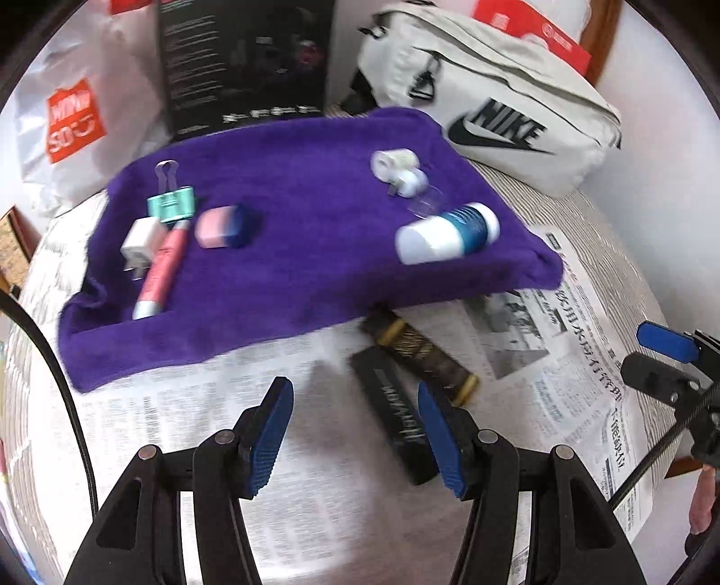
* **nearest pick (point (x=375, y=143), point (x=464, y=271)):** point (x=464, y=271)
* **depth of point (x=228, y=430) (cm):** 7.6
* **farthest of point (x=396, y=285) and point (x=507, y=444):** point (x=396, y=285)
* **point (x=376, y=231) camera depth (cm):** 20.2
